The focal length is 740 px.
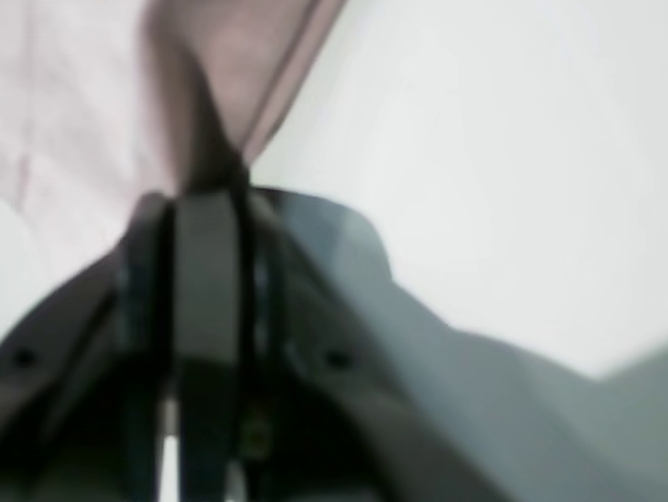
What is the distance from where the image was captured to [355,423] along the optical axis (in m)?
0.075

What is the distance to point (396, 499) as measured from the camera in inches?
2.63

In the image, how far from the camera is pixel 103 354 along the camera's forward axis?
83mm

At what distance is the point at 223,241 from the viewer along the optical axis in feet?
0.319

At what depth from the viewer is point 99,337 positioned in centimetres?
8.5

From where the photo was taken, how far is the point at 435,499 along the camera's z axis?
0.067 m
